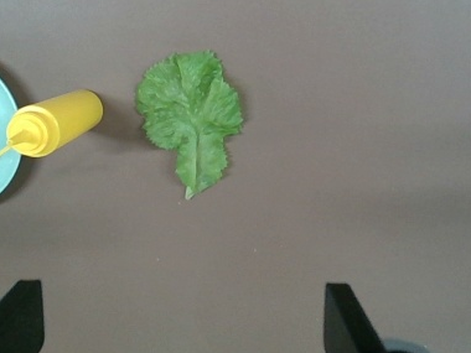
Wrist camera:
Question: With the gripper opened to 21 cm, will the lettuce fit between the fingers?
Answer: Yes.

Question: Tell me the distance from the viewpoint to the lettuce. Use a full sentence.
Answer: The lettuce appears at a camera distance of 54.3 cm.

